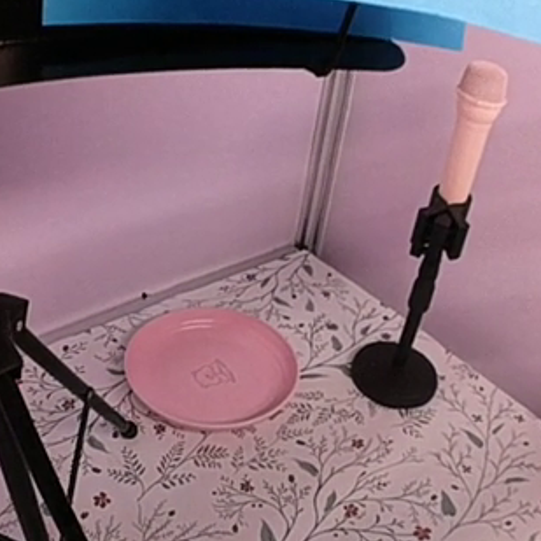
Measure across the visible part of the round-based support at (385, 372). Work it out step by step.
True size ≈ 10.6 cm
Edge pixels: (354, 361), (434, 391)
Apparent size = √((434 − 354)² + (391 − 361)²) = 85 px
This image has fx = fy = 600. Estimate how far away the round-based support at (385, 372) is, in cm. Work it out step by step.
Distance = focal length × true size ÷ apparent size = 600 × 10.6 ÷ 85 = 74.8 cm
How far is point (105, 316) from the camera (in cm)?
75.5
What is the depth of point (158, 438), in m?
0.61
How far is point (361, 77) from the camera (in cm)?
78.9
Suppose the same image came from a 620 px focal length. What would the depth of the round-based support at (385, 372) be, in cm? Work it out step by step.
Distance = focal length × true size ÷ apparent size = 620 × 10.6 ÷ 85 = 77.3 cm
